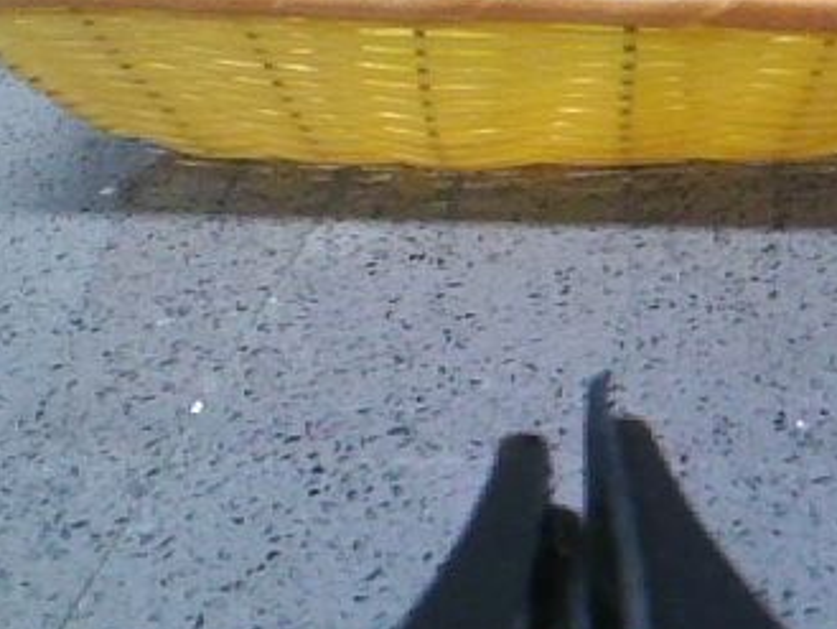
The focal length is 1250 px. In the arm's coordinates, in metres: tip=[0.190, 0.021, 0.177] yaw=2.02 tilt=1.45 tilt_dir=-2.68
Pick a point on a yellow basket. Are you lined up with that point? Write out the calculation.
Yellow basket: pixel (293, 72)
Where the gripper would land if it went straight down: below the picture
Error right in the picture ≈ -0.067 m
Error up in the picture ≈ 0.182 m
Picture right, in the arm's axes = (cos(yaw), sin(yaw)) = (cos(2.02), sin(2.02)) = (-0.434, 0.901)
Picture up, in the arm's axes = (-sin(yaw), cos(yaw)) = (-0.901, -0.434)
Move = error right × picture right + error up × picture up = -0.067 × (-0.434, 0.901) + 0.182 × (-0.901, -0.434) = (-0.135, -0.139) m
Target = tip + move = (0.190, 0.021) + (-0.135, -0.139) = (0.055, -0.118) m
Length of the move = √((-0.135)² + (-0.139)²) = 0.194 m
Lined up (within 0.02 m)? 0.194 ≥ 0.02, so no
